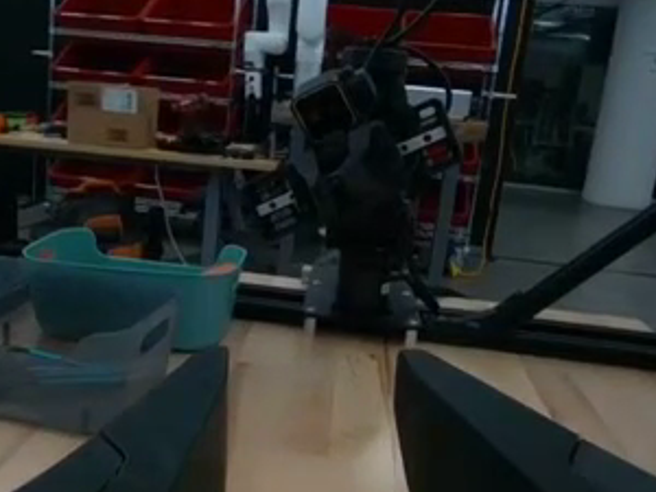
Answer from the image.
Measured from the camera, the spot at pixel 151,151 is 2.74 meters away.
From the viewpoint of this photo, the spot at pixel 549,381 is 0.70 meters away.
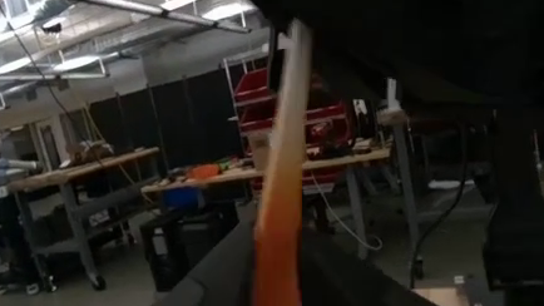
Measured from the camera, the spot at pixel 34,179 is 3.19 meters away.
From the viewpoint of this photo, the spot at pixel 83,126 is 4.85 meters away.
